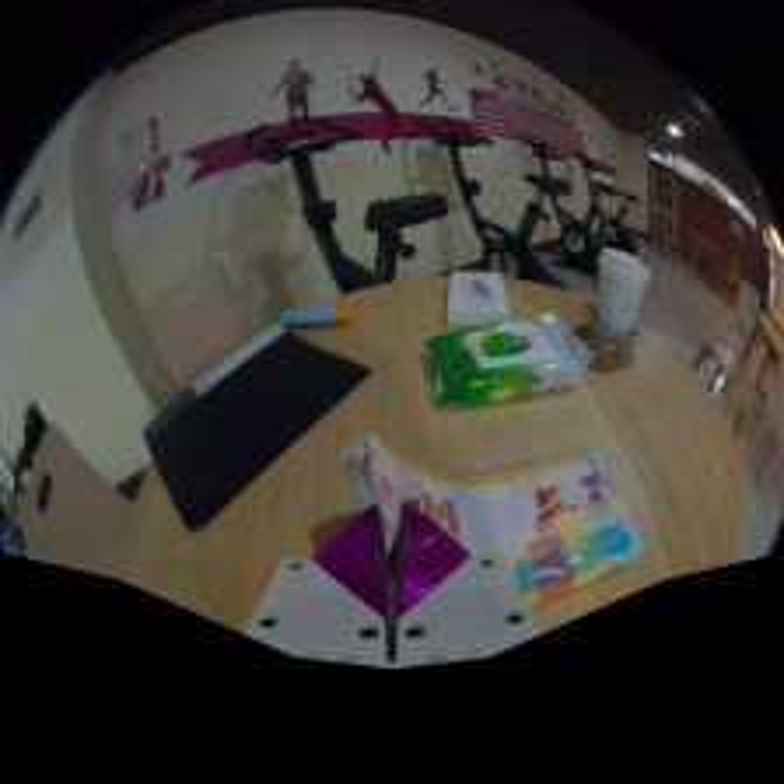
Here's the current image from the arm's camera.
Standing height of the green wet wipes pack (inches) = 1.8
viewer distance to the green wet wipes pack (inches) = 14.2
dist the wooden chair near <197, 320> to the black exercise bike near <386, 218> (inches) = 31.2
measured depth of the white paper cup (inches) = 12.5
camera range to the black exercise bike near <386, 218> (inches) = 32.1
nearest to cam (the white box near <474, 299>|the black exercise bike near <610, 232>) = white box
